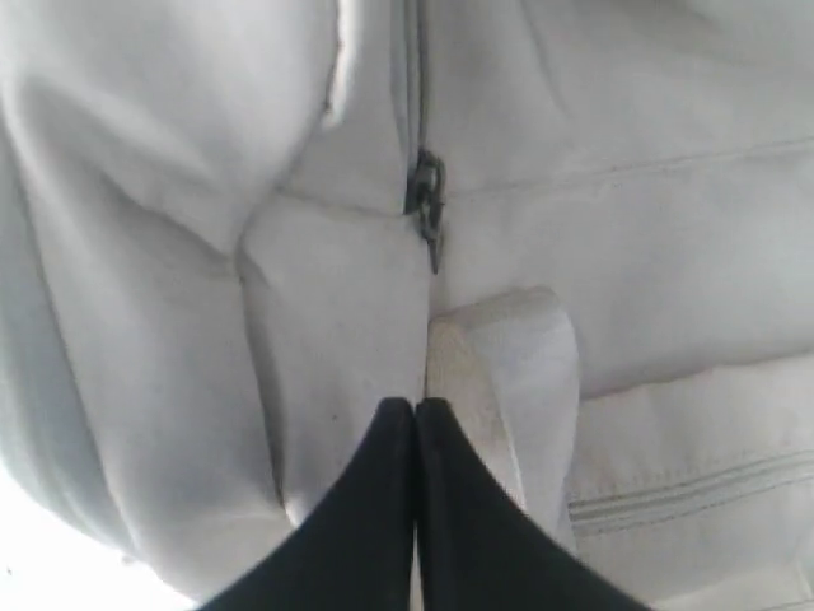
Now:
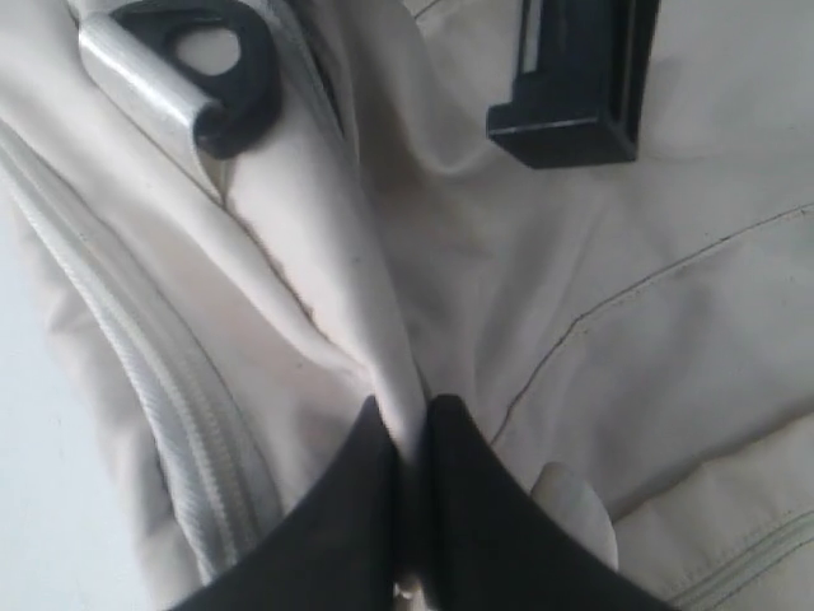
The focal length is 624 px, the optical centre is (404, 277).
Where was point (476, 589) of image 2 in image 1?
on the gripper
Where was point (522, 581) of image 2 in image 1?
on the gripper
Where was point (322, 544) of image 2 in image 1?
on the gripper
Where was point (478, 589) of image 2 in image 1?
on the gripper
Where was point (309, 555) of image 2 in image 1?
on the gripper
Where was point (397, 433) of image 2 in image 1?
moved
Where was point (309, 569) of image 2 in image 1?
on the gripper
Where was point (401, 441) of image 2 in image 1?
moved
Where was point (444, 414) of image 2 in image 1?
on the gripper
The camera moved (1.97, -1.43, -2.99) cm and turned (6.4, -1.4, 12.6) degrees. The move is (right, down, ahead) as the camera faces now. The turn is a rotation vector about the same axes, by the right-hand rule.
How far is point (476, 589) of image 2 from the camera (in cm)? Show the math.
In image 1: it moves with the camera, so can't triangulate
Depth ≈ 6.3 cm
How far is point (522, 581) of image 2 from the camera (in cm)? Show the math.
In image 1: it moves with the camera, so can't triangulate
Depth ≈ 6.4 cm
